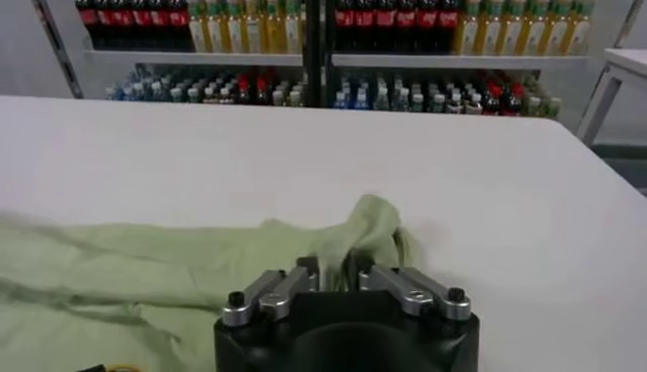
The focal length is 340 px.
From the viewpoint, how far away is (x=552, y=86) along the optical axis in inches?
55.02

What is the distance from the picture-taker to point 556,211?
374 millimetres

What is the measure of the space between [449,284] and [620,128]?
224.3 cm

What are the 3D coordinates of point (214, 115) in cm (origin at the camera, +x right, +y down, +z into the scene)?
(-20.0, -13.2, 59.5)

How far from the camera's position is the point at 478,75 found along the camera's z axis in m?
1.432

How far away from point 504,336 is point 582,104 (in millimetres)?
1352

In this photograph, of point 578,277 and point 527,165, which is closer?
point 578,277

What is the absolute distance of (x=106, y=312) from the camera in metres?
0.270

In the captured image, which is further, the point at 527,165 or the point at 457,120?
the point at 457,120

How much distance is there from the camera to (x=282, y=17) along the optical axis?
1.213m

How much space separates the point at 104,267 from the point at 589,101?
1.423 m

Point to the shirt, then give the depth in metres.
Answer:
(121,273), 0.294 metres

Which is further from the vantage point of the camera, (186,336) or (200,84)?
(200,84)

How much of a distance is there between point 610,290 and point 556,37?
1179mm

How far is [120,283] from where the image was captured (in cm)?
28.5

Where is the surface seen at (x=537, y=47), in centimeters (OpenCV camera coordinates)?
(73.4, -50.0, 116.1)

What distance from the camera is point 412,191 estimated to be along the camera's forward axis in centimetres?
40.7

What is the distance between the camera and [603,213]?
37.0 centimetres
